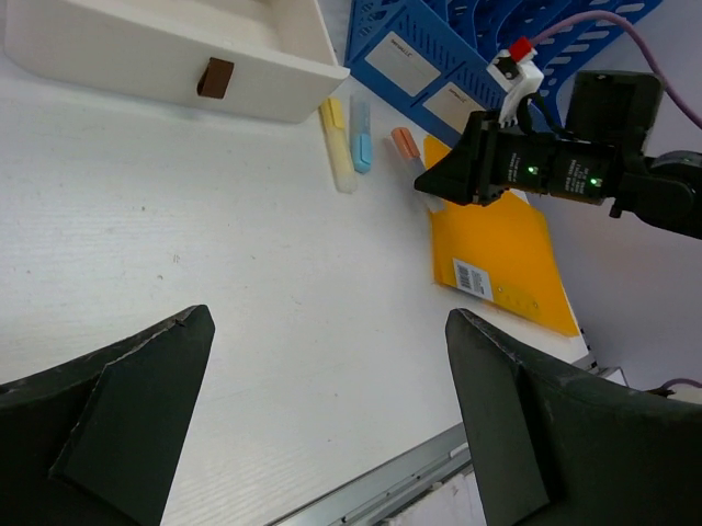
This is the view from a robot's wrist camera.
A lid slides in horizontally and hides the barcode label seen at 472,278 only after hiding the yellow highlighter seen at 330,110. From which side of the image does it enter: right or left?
Left.

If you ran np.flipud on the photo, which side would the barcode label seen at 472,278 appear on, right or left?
Right.

